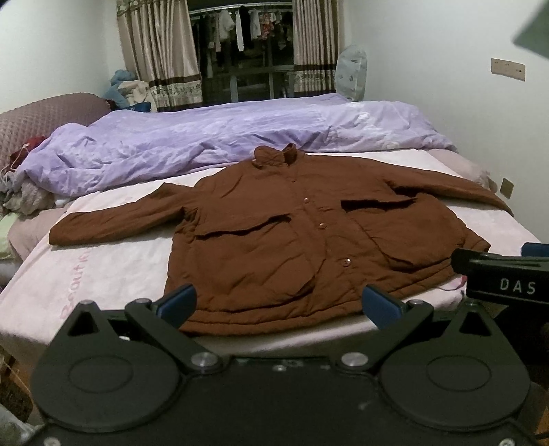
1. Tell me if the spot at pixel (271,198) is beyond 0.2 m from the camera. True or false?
true
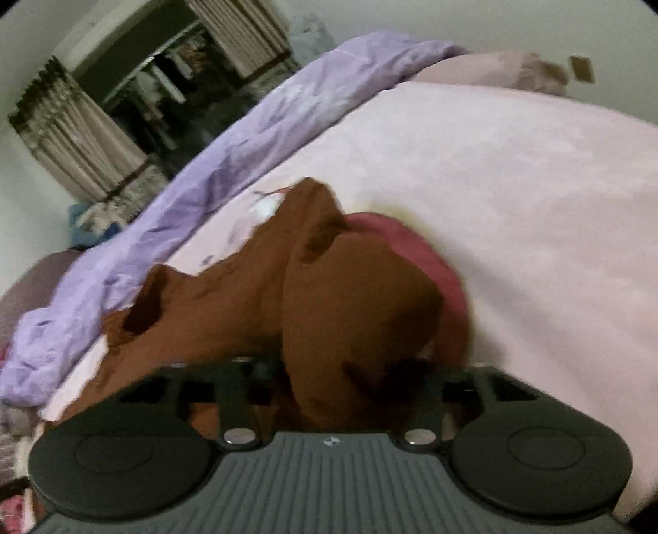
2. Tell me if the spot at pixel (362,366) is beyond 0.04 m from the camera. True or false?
true
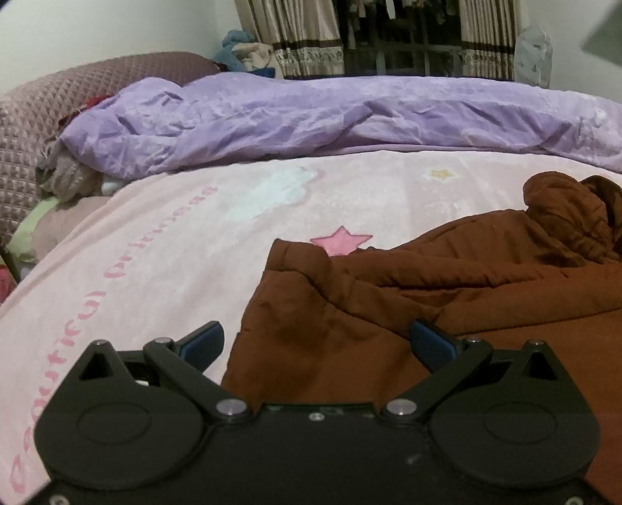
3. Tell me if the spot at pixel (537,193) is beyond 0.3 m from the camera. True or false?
false
